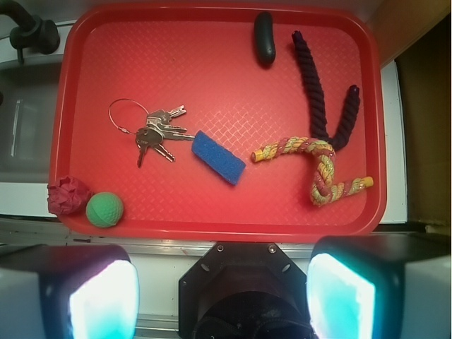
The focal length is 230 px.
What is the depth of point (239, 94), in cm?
30.1
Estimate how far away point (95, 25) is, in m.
0.313
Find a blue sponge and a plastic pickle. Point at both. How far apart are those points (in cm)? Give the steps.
Blue sponge: pixel (219, 156), depth: about 28.1 cm
Plastic pickle: pixel (265, 39), depth: about 29.0 cm
Difference across the image: about 16.2 cm
Depth difference = 29.0 - 28.1 = 0.9 cm
Distance = sqrt(difference across the image^2 + depth difference^2) = sqrt(16.2^2 + 0.9^2) = 16.2 cm
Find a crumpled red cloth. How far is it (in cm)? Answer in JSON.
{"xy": [68, 196], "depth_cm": 25.8}
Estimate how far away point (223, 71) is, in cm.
30.5
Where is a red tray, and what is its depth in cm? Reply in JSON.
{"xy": [212, 70], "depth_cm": 30.5}
